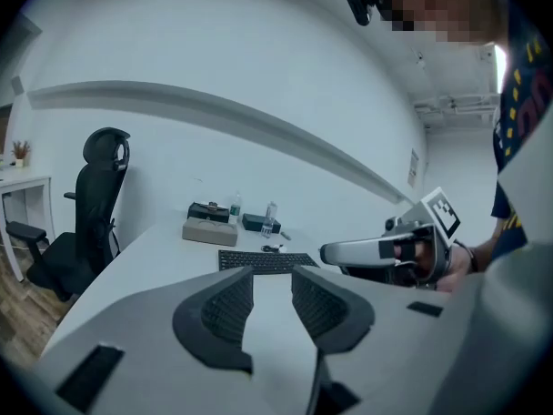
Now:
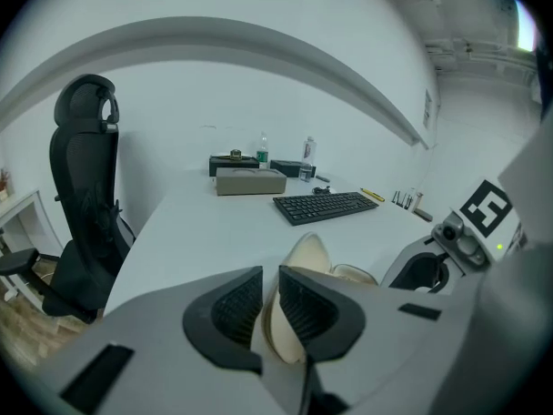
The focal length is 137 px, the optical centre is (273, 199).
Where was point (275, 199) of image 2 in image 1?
[219, 251]
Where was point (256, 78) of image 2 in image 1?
[240, 146]
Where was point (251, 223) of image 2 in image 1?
[192, 265]
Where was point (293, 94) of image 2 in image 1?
[270, 160]
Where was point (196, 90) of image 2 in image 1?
[191, 149]
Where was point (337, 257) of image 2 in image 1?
hidden
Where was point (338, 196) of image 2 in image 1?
[281, 256]
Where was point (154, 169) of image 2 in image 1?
[148, 202]
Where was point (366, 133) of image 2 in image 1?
[341, 194]
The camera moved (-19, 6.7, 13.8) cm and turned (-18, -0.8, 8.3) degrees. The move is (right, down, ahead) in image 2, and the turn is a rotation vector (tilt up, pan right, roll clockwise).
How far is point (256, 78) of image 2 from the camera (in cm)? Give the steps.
Same point in image 1: (240, 146)
Lens distortion: too large to triangulate
Estimated depth: about 58.8 cm
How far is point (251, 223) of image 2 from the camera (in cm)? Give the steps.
Same point in image 1: (192, 265)
Lens distortion: too large to triangulate
Estimated depth: about 32.3 cm
